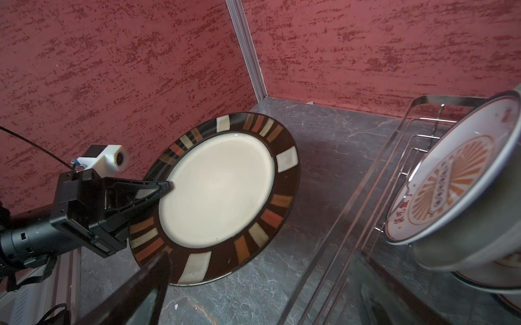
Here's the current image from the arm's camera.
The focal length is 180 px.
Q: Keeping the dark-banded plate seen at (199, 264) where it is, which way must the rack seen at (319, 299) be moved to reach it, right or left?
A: left
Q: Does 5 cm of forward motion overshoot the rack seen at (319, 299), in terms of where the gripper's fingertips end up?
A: no
